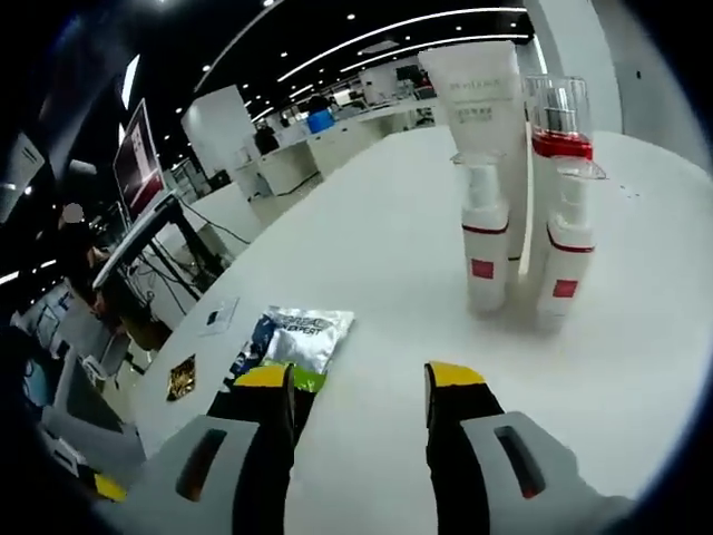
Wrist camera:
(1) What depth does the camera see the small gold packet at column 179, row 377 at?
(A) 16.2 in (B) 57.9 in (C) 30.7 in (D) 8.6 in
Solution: (D) 8.6 in
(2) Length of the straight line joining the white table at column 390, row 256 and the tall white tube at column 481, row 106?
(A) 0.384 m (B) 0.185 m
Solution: (B) 0.185 m
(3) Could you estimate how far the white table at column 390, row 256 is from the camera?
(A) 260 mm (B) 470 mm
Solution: (A) 260 mm
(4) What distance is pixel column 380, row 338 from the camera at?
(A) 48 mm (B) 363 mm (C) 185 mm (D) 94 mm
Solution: (C) 185 mm
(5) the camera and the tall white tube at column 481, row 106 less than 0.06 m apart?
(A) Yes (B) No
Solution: (B) No
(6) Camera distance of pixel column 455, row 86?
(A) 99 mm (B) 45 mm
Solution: (A) 99 mm
